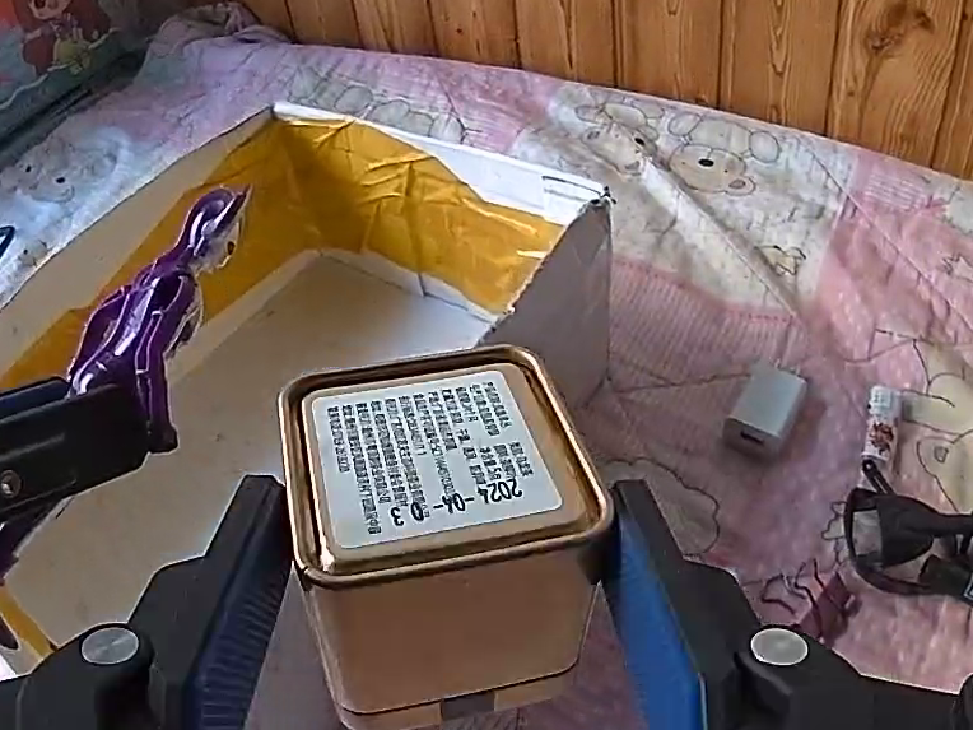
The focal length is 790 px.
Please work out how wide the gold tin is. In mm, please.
46
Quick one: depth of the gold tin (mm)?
112
